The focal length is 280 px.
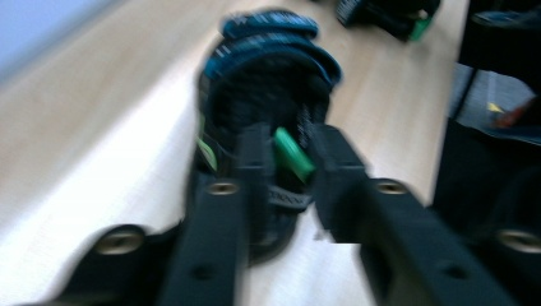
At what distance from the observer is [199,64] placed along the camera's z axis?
0.753 ft

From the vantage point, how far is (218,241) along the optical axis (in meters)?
0.058

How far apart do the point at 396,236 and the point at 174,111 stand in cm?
18.2

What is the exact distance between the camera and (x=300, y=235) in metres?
0.180

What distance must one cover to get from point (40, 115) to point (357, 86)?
0.809 ft

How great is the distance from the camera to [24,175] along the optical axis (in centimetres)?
16.5

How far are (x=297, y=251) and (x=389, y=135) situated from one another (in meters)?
0.128

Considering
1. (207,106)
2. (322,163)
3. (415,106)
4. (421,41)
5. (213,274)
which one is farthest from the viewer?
(421,41)

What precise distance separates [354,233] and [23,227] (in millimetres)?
177

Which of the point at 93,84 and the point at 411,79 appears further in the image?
the point at 411,79

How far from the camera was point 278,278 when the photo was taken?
0.165m

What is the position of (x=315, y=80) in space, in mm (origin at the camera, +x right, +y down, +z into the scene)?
(22, -36, 137)

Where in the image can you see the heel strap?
[280,195]

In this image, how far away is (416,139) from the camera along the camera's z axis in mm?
237

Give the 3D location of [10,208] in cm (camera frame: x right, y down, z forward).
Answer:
(-14.7, 3.1, 15.5)

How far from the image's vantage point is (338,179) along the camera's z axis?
8.2cm

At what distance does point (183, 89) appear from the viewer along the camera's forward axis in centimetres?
21.5

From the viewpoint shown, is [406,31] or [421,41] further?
[421,41]
